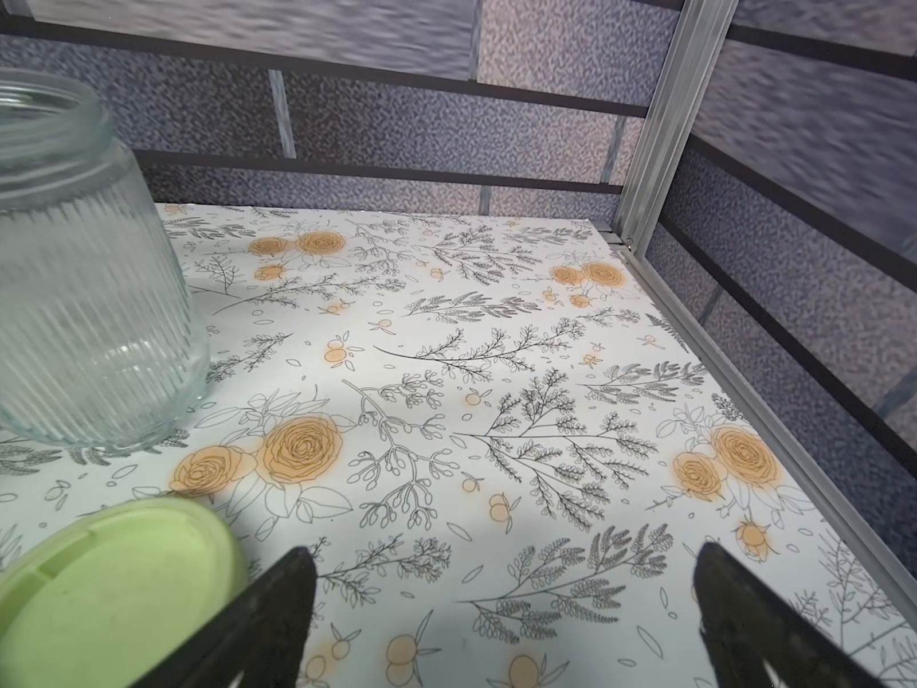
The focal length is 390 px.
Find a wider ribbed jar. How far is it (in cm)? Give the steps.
Pixel: (76, 342)
Edges: (75, 82), (75, 446)
Span in pixels = 446 - 82 = 364 px
Physical span ≈ 13.9 cm
Depth = focal length × physical span / span in pixels = 390 × 13.9 / 364 = 14.9 cm
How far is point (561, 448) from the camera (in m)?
0.225
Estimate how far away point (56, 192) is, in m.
0.119
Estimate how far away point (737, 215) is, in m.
0.373
